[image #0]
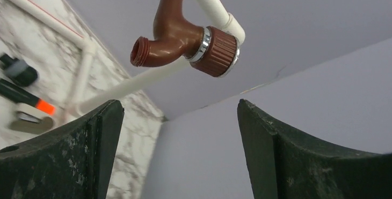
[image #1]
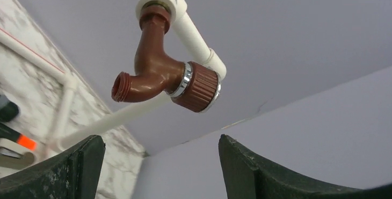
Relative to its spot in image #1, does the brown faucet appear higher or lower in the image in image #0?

higher

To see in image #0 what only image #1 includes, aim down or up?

up

